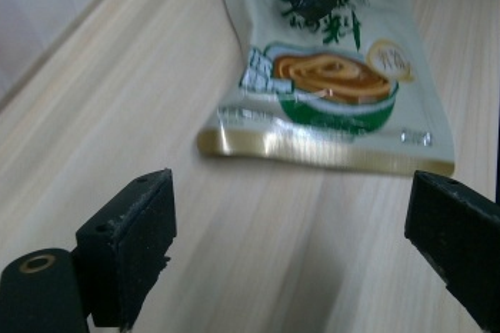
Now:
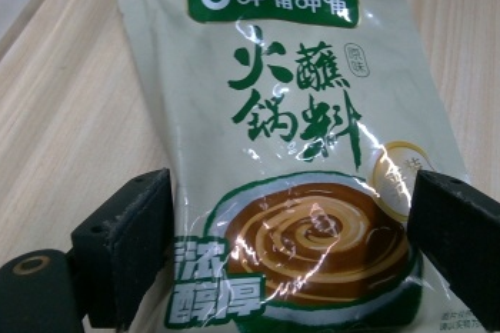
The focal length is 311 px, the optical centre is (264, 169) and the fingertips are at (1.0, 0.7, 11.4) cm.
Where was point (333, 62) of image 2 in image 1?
out of view
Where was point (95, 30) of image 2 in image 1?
out of view
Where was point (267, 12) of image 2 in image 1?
out of view
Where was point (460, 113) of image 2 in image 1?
[430, 40]
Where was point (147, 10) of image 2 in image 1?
out of view
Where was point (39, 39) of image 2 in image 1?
out of view
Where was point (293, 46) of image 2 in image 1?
out of view
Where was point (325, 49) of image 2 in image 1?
out of view
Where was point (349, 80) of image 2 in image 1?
[356, 5]
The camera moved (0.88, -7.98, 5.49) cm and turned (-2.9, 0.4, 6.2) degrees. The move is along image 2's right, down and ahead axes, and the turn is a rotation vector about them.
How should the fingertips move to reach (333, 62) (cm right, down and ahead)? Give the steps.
Same point in image 1: out of view, so can't triangulate
Estimated depth ≈ 12.1 cm
Right of the camera = (x - centre x) × depth / focal length = (333 - 264) × 12.1 / 311 = 2.7 cm
Down from the camera = (y - centre y) × depth / focal length = (62 - 169) × 12.1 / 311 = -4.2 cm
From the fingertips = (right, down, depth) - fingertips = (2.7, -4.2, 12.1) - (1.0, 0.7, 11.4) = (1.7, -4.9, 0.7) cm
Is that point where the fingertips would close? no
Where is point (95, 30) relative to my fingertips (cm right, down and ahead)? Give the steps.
Same point in image 1: out of view, so can't triangulate
Estimated depth ≈ 12.9 cm
Right of the camera = (x - centre x) × depth / focal length = (95 - 264) × 12.9 / 311 = -7.0 cm
Down from the camera = (y - centre y) × depth / focal length = (30 - 169) × 12.9 / 311 = -5.8 cm
From the fingertips = (right, down, depth) - fingertips = (-7.0, -5.8, 12.9) - (1.0, 0.7, 11.4) = (-8.0, -6.5, 1.5) cm
Is that point where the fingertips would close? no
